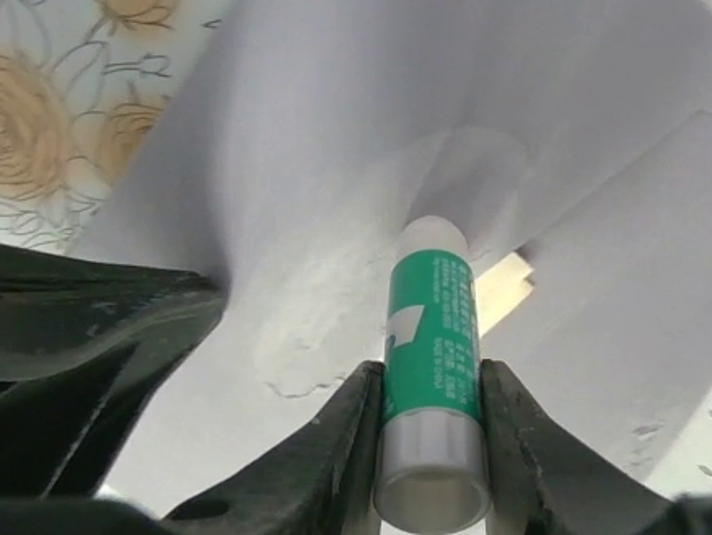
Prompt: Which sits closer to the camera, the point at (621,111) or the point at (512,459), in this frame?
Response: point at (512,459)

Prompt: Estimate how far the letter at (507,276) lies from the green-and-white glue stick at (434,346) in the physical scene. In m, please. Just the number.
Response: 0.054

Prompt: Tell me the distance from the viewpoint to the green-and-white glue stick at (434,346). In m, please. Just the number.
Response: 0.132

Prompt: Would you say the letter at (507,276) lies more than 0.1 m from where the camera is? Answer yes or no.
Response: Yes.

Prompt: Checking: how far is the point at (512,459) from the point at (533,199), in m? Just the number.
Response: 0.091

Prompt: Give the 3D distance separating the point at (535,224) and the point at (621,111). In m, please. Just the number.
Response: 0.033

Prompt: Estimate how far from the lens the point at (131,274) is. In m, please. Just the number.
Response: 0.167

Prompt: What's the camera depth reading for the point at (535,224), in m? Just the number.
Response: 0.171

